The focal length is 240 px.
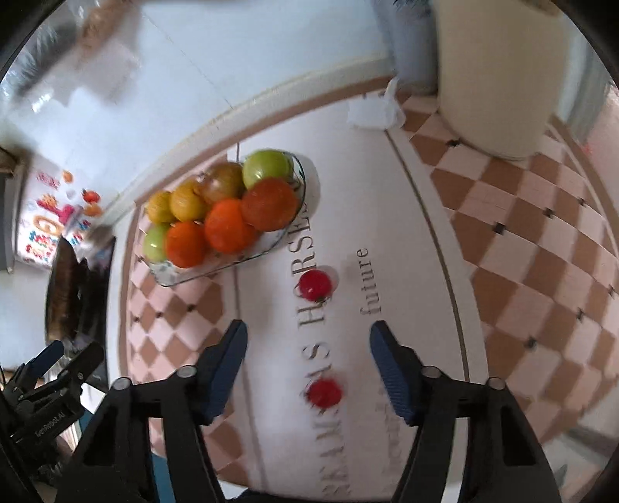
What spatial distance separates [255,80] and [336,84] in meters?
0.13

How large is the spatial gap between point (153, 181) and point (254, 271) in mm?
384

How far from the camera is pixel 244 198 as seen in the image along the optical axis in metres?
0.23

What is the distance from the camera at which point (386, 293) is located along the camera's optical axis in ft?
0.71

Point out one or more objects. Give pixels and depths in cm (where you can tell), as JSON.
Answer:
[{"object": "cream container", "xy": [499, 77]}, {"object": "reddish apple", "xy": [224, 180], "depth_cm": 26.1}, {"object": "dark pan", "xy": [64, 286]}, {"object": "glass bowl", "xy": [265, 242]}]

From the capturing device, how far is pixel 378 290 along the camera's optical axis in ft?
0.72

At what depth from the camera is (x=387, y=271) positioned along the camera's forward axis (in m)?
0.22

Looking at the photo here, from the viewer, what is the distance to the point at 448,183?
220mm

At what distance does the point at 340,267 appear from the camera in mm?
240

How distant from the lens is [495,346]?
15.9 centimetres

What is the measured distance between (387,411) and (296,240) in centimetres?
20.3

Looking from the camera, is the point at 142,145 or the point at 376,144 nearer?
the point at 376,144

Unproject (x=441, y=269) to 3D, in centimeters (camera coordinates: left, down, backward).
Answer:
(-12.6, 0.7, -20.1)

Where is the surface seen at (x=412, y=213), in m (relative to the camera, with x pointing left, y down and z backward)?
(-0.108, -0.051, -0.227)

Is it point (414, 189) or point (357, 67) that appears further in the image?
point (357, 67)

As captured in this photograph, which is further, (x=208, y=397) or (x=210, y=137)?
(x=210, y=137)

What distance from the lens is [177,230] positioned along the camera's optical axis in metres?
0.27

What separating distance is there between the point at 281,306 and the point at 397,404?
0.19 meters
